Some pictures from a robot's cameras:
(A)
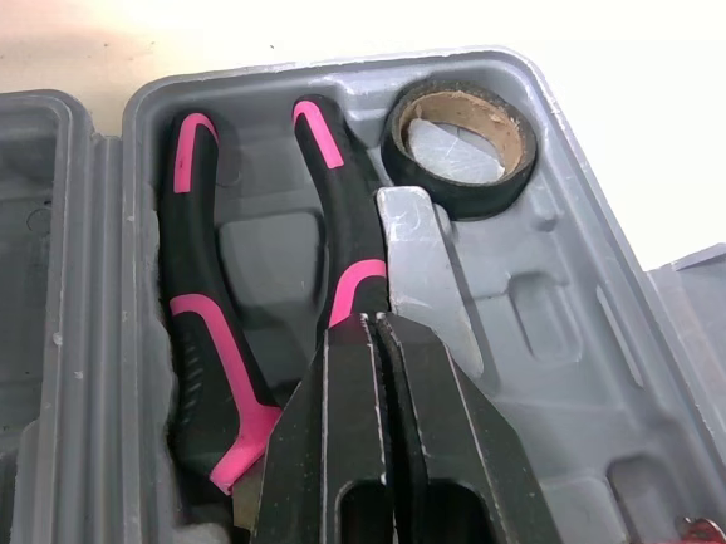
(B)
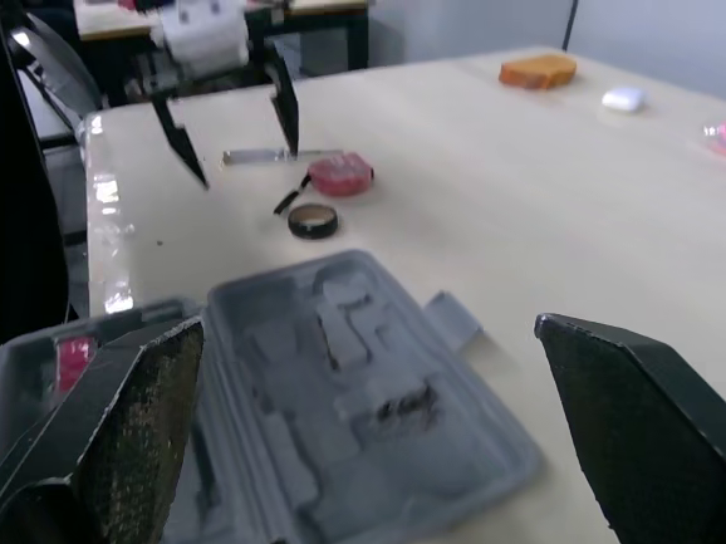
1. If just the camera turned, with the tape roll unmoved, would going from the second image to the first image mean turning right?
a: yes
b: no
b
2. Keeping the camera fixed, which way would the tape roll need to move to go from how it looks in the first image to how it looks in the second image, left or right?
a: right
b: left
b
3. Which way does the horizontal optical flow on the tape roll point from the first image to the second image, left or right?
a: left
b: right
a
